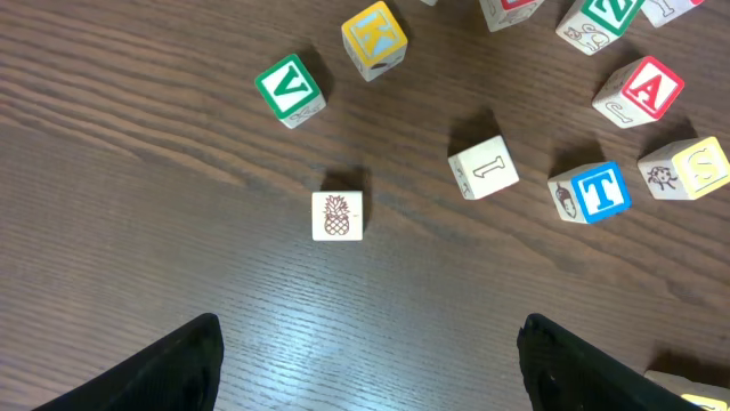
the pineapple block seen at (x=335, y=204) L-R distance from jaws:
left: 0.018 metres
tool tip to the green-lettered cube seen at (x=288, y=87):
0.169 metres
wrist frame vert delta from the tool axis to the yellow-topped cube seen at (x=373, y=35):
up: 0.066 metres
